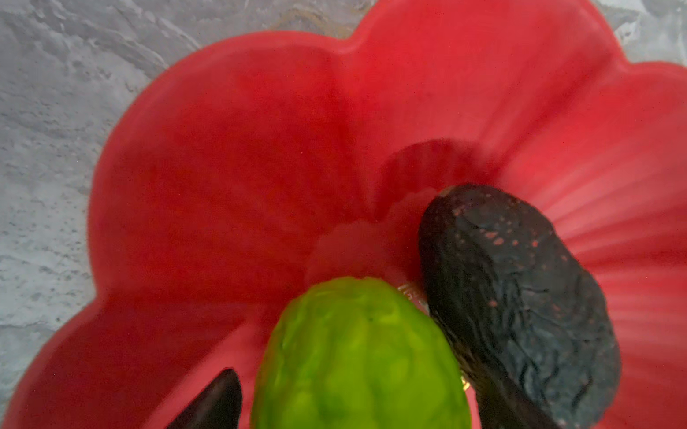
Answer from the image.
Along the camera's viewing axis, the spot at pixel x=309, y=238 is 11.6 cm out.
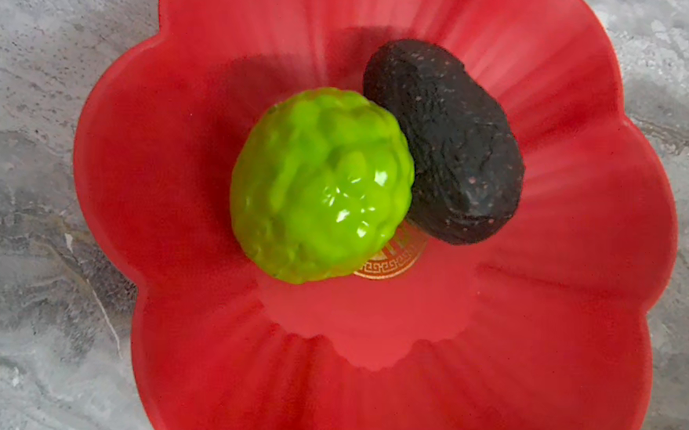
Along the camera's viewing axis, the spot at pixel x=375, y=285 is 24.6 cm out.
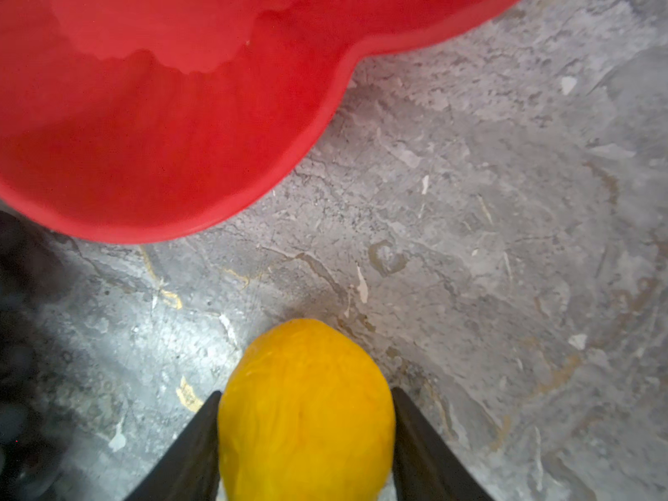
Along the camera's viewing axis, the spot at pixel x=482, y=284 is 11.2 cm out.
